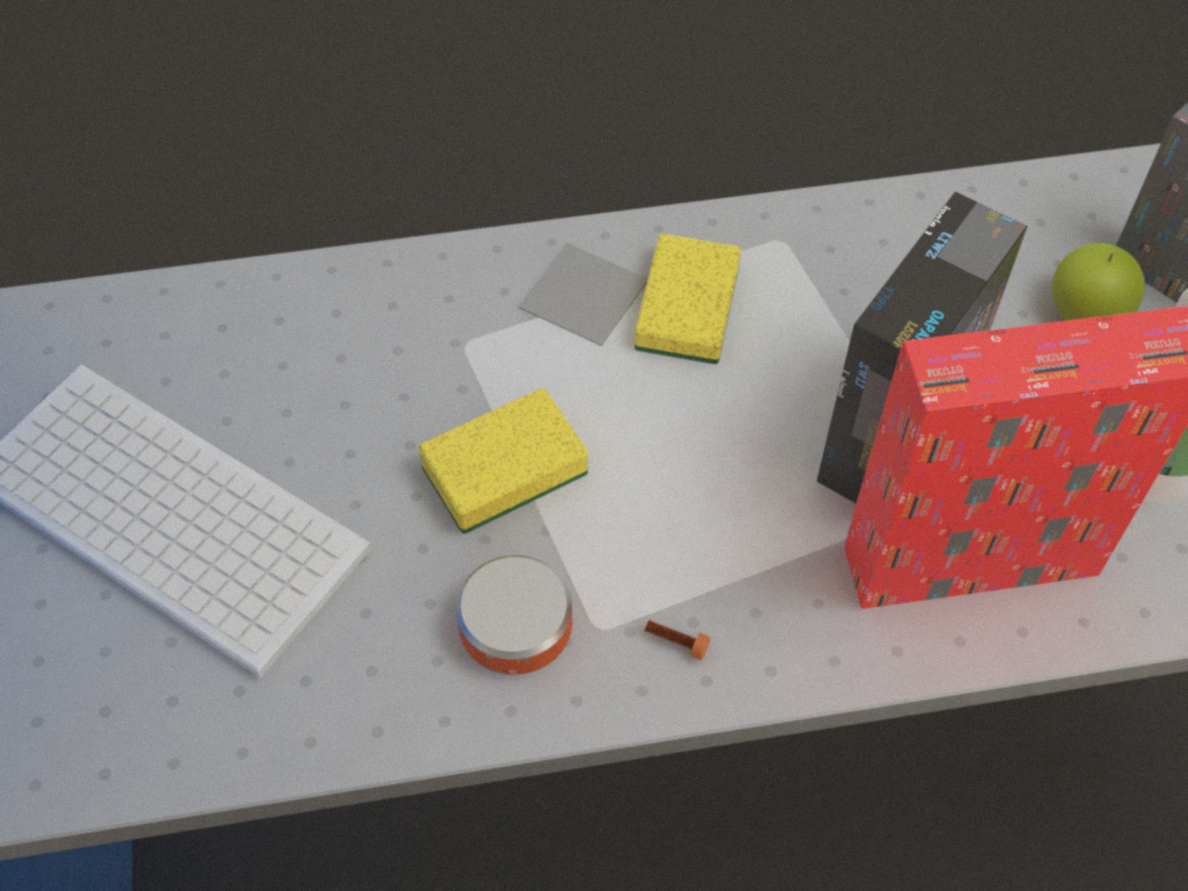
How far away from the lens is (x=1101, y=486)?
3.453ft

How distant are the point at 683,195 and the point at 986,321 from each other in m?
1.087

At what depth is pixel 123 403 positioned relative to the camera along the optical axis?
1236 mm

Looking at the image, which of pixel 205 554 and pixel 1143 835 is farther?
pixel 1143 835

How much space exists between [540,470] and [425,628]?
14.9 centimetres

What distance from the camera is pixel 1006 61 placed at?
2.351 meters

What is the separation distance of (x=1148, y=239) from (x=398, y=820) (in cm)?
98.4

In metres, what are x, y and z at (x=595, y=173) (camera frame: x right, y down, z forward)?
(0.002, -0.392, 2.221)

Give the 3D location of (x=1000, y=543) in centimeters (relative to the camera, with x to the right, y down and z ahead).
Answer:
(29.1, 7.0, 110.0)

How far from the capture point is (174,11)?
7.887 ft

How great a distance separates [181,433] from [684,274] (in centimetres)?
43.3

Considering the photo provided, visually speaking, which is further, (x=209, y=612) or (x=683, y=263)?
(x=683, y=263)

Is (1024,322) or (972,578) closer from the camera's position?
(972,578)

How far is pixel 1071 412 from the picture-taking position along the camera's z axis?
0.964 metres

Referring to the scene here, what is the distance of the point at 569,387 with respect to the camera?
4.156 feet

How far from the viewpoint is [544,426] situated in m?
1.207

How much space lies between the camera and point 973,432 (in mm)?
965
